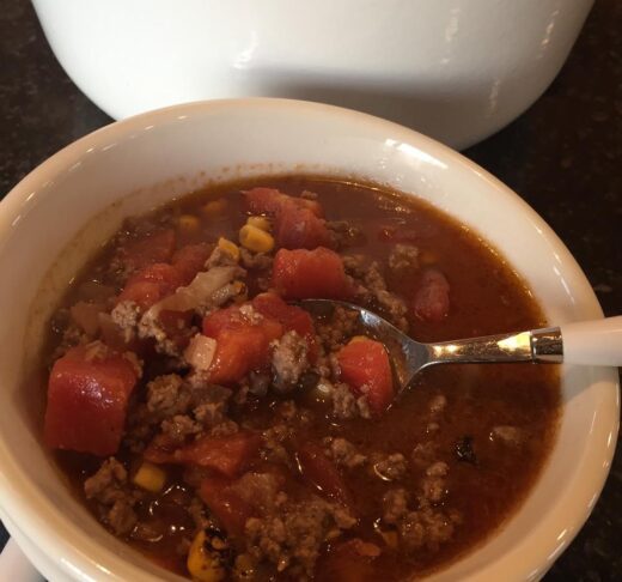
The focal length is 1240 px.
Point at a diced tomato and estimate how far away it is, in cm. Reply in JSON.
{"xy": [89, 400], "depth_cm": 29.7}
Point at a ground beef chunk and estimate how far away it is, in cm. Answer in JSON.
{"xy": [296, 533], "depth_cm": 28.8}
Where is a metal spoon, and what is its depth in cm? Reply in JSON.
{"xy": [492, 347], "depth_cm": 30.8}
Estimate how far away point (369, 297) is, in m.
0.34
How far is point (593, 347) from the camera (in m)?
0.29
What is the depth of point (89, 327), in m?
0.32
